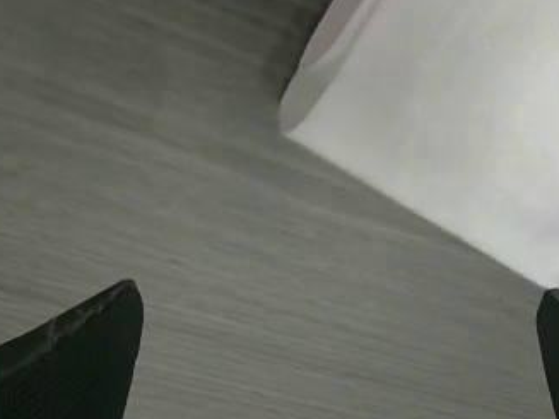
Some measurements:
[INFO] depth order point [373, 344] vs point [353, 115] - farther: point [373, 344]
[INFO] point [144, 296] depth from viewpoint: 0.227 metres
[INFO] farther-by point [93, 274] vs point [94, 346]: 0.097 metres
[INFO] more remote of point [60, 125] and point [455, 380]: point [455, 380]
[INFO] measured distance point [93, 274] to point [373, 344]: 0.100 metres
